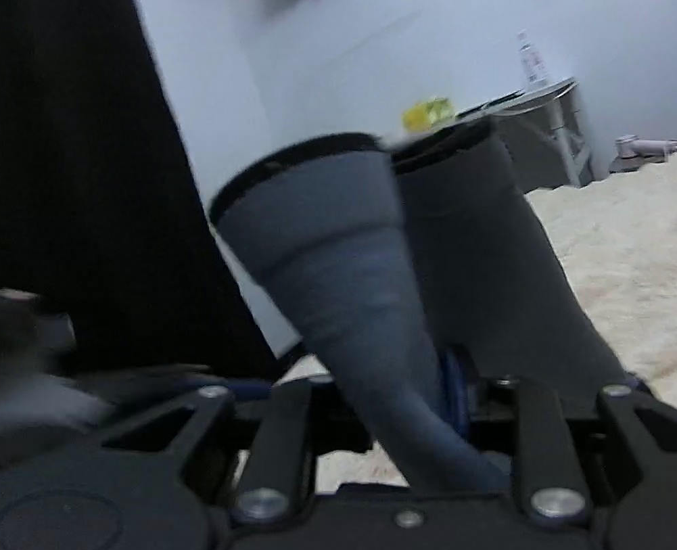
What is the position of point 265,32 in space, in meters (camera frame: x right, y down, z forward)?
(-0.362, -1.086, 2.094)

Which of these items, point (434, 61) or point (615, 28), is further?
point (434, 61)

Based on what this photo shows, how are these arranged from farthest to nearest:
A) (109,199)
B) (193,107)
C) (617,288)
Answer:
(193,107) > (109,199) > (617,288)

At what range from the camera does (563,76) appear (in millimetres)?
1466

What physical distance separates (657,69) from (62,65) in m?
1.964

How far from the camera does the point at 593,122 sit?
4.817 feet

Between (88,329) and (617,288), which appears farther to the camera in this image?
(88,329)

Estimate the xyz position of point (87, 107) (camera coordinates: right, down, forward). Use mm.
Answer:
(-861, -535, 1480)

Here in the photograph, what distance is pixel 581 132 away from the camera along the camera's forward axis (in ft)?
4.847

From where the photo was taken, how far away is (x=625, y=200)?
0.696 meters

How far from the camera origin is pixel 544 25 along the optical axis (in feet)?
4.709

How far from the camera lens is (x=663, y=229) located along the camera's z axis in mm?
498

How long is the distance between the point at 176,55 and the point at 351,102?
783 mm

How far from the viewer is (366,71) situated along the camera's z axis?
1.887m

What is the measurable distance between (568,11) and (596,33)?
4.69 inches

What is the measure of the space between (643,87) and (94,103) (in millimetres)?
1824

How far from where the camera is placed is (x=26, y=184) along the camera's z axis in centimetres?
135.9

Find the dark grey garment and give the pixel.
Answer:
[373,295]
